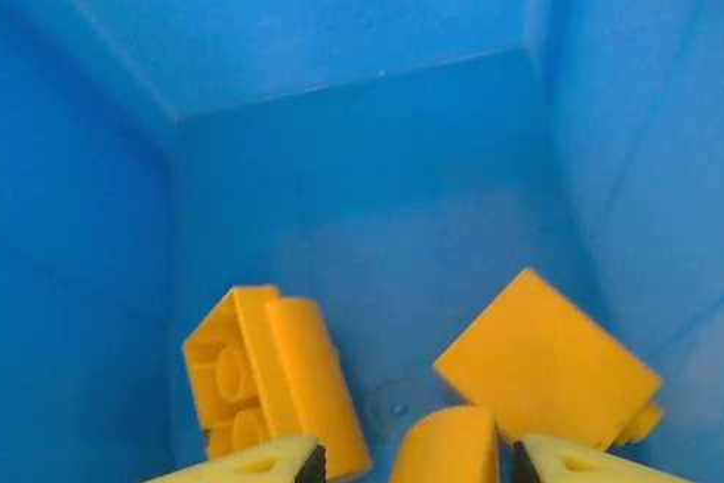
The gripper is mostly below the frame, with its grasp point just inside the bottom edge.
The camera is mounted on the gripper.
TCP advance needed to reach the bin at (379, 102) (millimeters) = 127
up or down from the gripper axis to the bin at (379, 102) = up
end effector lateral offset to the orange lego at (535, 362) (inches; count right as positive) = 1
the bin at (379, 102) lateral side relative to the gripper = left
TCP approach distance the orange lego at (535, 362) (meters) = 0.03
